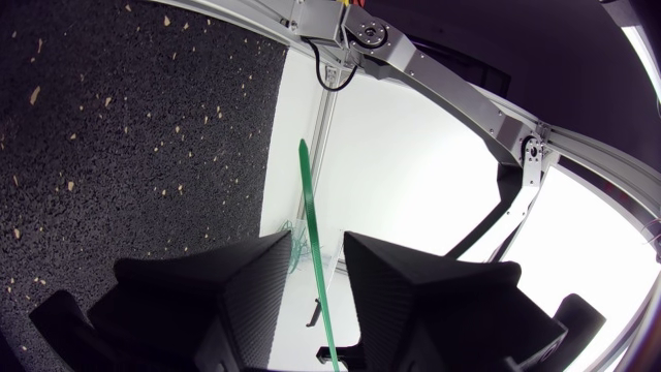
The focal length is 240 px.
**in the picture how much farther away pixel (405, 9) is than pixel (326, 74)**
149.5 centimeters

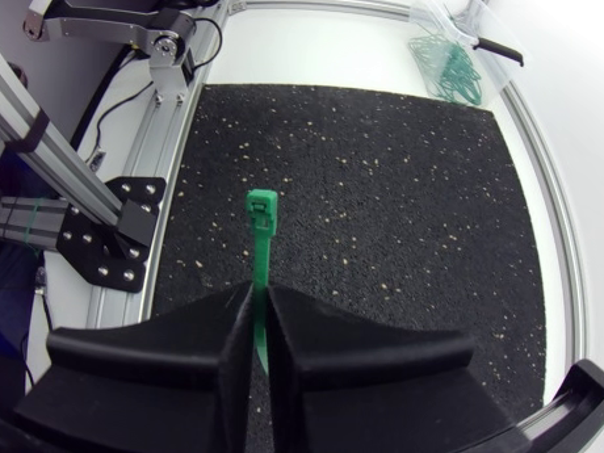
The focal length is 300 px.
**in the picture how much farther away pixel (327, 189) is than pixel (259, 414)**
11.5 centimeters

